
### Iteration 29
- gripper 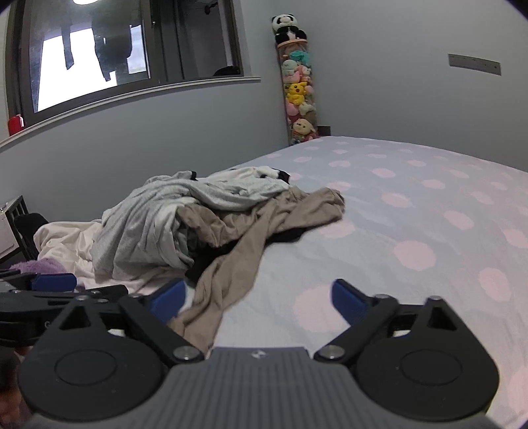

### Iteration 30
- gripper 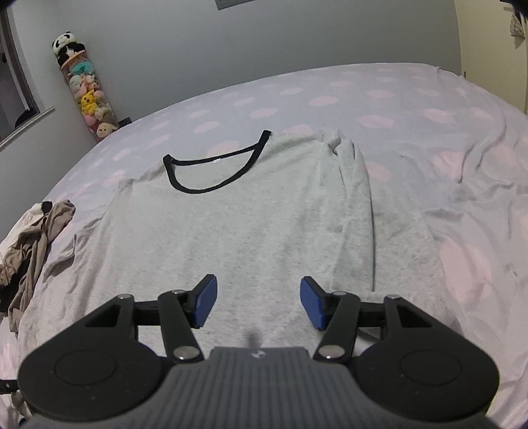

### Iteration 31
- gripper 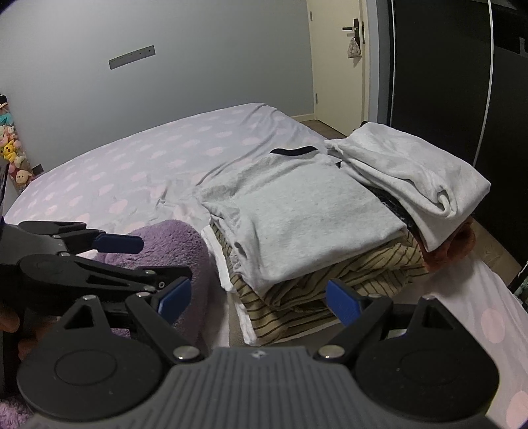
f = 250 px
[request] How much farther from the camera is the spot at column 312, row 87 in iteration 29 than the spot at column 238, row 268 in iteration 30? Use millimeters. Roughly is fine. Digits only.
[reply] 1581
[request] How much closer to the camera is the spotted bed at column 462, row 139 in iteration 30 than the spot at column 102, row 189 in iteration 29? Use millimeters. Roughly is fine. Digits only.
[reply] 861
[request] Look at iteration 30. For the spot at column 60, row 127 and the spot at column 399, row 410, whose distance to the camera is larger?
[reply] spot at column 60, row 127
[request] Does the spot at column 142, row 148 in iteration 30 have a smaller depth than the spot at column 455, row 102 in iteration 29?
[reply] yes
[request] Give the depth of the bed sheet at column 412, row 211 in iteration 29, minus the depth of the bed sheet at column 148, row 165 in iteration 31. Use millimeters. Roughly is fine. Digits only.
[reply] -443
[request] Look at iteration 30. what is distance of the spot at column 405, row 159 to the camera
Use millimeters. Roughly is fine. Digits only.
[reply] 291
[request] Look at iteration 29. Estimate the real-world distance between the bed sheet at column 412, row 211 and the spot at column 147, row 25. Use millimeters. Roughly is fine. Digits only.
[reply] 1745
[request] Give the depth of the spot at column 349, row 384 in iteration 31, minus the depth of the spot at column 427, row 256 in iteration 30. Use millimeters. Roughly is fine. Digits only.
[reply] -141
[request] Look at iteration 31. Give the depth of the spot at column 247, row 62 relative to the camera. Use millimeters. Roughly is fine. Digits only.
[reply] 1790
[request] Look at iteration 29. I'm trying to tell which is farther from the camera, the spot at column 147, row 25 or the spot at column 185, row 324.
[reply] spot at column 147, row 25
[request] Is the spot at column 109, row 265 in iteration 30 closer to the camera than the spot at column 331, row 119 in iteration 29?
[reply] yes
